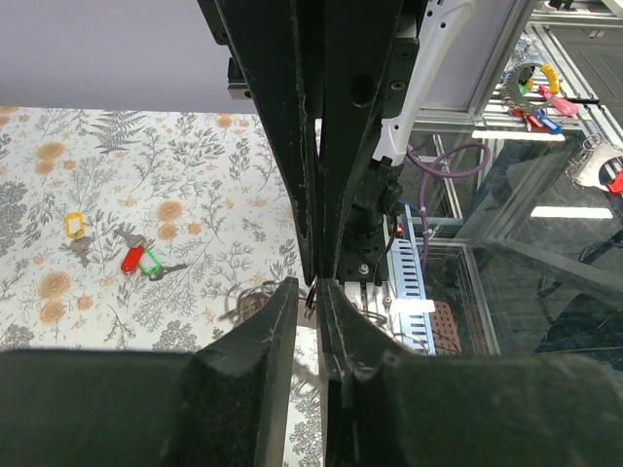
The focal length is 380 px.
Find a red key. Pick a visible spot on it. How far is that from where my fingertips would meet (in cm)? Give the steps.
Where the fingertips would meet: at (304, 286), depth ≈ 14.9 cm
Red key: at (130, 262), depth ≈ 52.1 cm
Forward = object depth − fingertip depth = 52.1 − 14.9 = 37.2 cm
Right of the fingertips ≈ -24.9 cm
Down from the fingertips ≈ 1.4 cm
Straight-line distance = √(forward² + right² + down²) = √(37.2² + (-24.9)² + 1.4²) = 44.8 cm
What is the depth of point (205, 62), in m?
0.69
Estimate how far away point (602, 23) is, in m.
1.00
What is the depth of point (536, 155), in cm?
69.9
